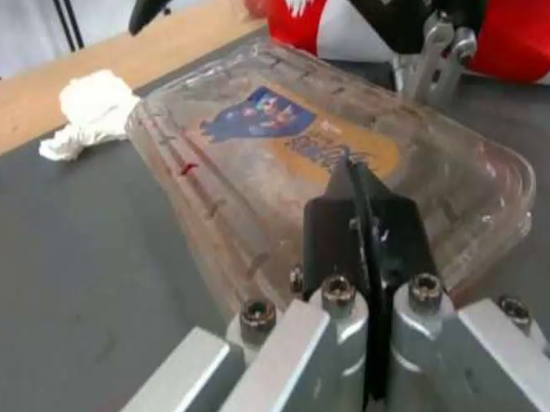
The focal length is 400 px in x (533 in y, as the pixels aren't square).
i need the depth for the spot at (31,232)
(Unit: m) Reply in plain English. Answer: The spot at (31,232) appears at a camera distance of 0.244 metres.
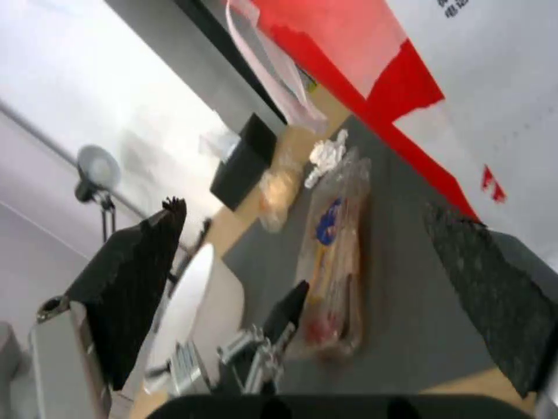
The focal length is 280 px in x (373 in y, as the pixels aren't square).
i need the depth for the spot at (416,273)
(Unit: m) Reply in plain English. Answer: The spot at (416,273) appears at a camera distance of 0.272 metres.
